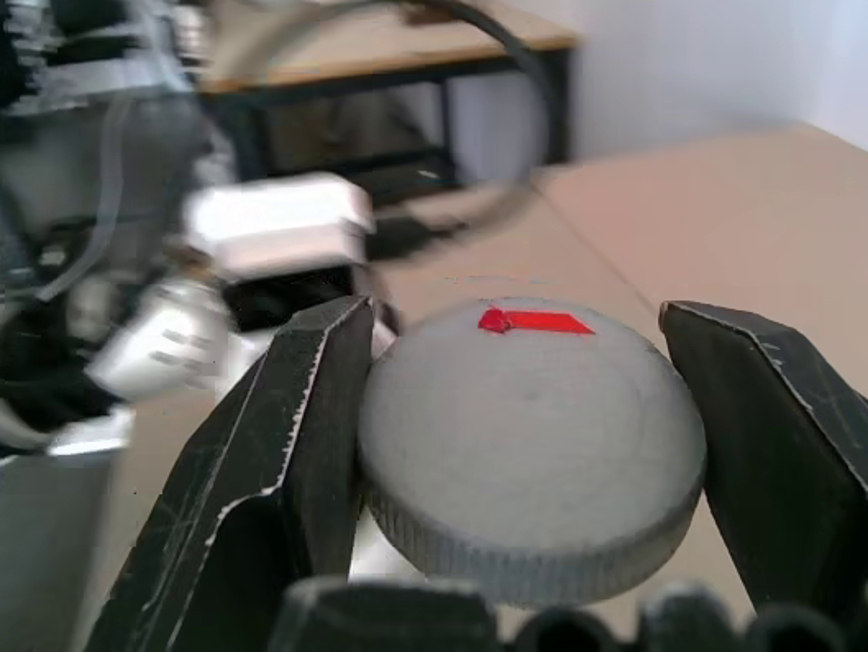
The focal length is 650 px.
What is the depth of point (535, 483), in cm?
7.6
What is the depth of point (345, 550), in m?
0.075
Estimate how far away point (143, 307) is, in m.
0.265
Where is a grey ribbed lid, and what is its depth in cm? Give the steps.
Location: (534, 459)
Edge pixels: (361, 452), (704, 452)
Size in pixels = 704 - 361 = 343 px
Real size ≈ 4.3 cm
Distance from the camera = focal length * real size / size in pixels = 650 * 4.3 / 343 = 8.1 cm
